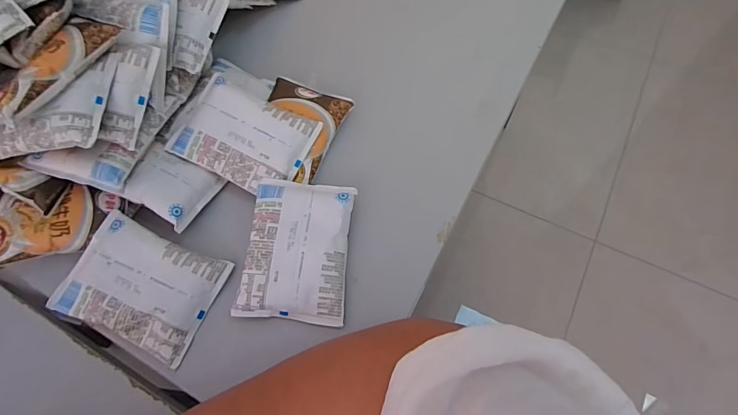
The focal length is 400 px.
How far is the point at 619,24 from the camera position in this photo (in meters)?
1.597

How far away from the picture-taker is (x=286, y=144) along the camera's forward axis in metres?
0.407

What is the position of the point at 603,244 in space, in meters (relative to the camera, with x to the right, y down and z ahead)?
(0.678, 0.106, 1.163)

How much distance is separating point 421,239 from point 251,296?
0.165m

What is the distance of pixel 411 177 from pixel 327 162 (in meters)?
0.091

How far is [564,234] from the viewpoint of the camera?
46.73 inches

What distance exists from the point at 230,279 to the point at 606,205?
118.9 centimetres

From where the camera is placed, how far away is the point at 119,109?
1.209ft

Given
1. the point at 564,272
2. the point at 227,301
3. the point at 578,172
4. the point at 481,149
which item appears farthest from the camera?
the point at 578,172

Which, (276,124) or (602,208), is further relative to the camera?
(602,208)

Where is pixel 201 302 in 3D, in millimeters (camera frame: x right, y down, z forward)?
(-151, 86, 363)

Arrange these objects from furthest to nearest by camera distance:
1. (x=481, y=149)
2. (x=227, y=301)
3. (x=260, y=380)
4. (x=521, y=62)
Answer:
1. (x=521, y=62)
2. (x=481, y=149)
3. (x=227, y=301)
4. (x=260, y=380)

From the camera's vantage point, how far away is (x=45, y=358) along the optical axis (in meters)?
0.394

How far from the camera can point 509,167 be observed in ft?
4.180

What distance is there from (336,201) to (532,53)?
12.15 inches

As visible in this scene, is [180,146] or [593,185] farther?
[593,185]

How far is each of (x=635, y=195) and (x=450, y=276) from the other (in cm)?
61.2

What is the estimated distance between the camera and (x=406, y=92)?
495mm

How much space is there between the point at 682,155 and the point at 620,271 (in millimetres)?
450

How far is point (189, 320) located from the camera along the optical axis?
0.356m

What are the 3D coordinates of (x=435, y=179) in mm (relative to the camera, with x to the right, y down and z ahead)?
(70, -29, 420)

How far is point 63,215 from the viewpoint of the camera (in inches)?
14.80

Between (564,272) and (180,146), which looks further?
(564,272)
